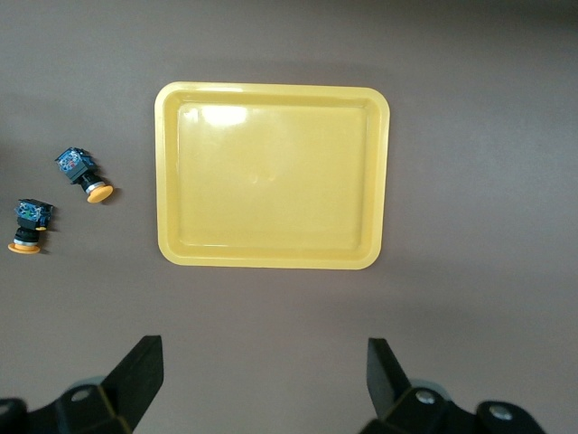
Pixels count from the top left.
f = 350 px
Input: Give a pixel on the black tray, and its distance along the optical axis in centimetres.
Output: I can't spot any black tray.
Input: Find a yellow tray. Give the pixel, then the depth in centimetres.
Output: <172, 181>, 52 cm
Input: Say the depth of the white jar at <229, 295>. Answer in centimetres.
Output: I don't see any white jar in this image.
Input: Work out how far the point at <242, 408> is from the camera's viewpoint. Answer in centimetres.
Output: I'd say 59 cm.
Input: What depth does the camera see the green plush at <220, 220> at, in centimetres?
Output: I don't see a green plush.
